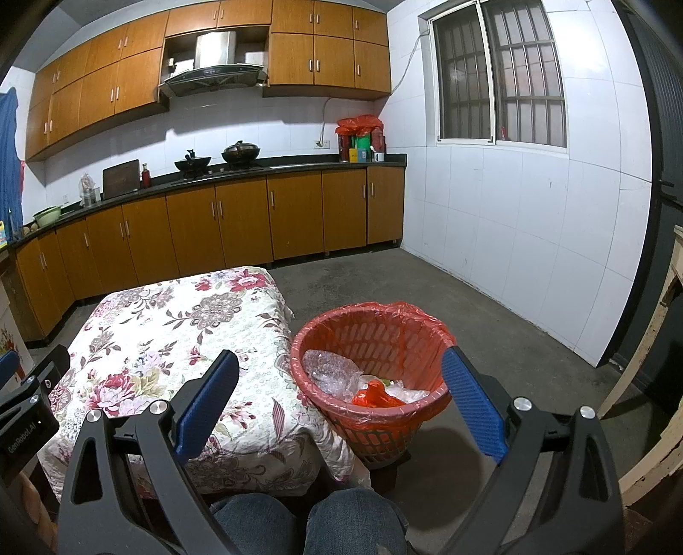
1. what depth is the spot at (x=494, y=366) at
0.99m
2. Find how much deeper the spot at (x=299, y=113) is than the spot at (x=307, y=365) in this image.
1.71m
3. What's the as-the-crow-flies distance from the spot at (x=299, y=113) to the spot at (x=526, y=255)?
2.19m
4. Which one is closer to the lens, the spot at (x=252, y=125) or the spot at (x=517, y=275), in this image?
the spot at (x=517, y=275)
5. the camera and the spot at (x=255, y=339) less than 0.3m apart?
nope
